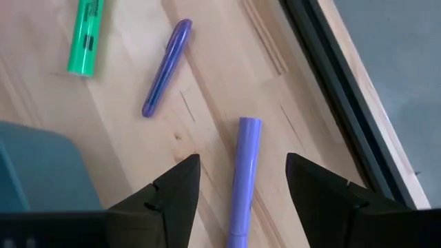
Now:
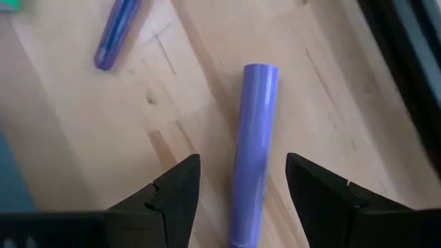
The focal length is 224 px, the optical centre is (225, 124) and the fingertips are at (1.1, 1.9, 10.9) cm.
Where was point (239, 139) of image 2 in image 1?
[236, 165]
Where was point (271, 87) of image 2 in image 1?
[257, 133]
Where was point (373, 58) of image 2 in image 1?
[324, 113]
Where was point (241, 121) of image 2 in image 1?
[237, 154]
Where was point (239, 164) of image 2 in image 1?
[236, 180]
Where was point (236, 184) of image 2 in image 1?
[234, 192]
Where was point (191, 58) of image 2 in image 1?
[205, 110]
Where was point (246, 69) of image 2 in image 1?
[241, 120]
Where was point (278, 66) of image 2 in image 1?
[261, 119]
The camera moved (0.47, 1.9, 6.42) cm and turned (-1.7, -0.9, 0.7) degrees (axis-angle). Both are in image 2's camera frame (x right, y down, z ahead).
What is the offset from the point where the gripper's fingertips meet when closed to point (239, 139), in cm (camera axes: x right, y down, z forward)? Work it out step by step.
Same point in image 1: (236, 165)
Lens distortion: small
Corrected for the turn = (236, 165) rotated by (1.7, 0.9, -0.7) degrees = (240, 158)
Parallax in y = 158 − 139 = 19 px
Pixels from centre = 158 − 124 = 34 px
Depth = (focal length × move down − pixels from centre × move ahead) ÷ parallax = (224 × 1.9 − 34 × 6.42) ÷ 19 = (425.6 − 218.28) ÷ 19 = 207.32 ÷ 19 = 10.9 cm
Right of the camera = (x − centre x) × depth ÷ focal length = (239 − 225) × 10.9 ÷ 224 = 0.7 cm
Down from the camera = (y − centre y) × depth ÷ focal length = (139 − 124) × 10.9 ÷ 224 = 0.7 cm
From the fingertips = (right, down, depth) − fingertips = (0.7, 0.7, 10.9) − (1.1, 1.9, 10.9) = (-0.4, -1.2, 0.0) cm
Between the fingers? maybe
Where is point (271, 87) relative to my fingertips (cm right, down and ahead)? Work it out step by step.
Same point in image 1: (257, 133)
Lens distortion: small
Corrected for the turn = (257, 133) rotated by (1.7, 0.9, -0.7) degrees = (261, 126)
Parallax in y = 126 − 87 = 39 px
Pixels from centre = 126 − 124 = 2 px
Depth = (focal length × move down − pixels from centre × move ahead) ÷ parallax = (224 × 1.9 − 2 × 6.42) ÷ 39 = (425.6 − 12.84) ÷ 39 = 412.76 ÷ 39 = 10.6 cm
Right of the camera = (x − centre x) × depth ÷ focal length = (271 − 225) × 10.6 ÷ 224 = 2.2 cm
Down from the camera = (y − centre y) × depth ÷ focal length = (87 − 124) × 10.6 ÷ 224 = -1.8 cm
From the fingertips = (right, down, depth) − fingertips = (2.2, -1.8, 10.6) − (1.1, 1.9, 10.9) = (1.1, -3.7, -0.3) cm
Between the fingers? no
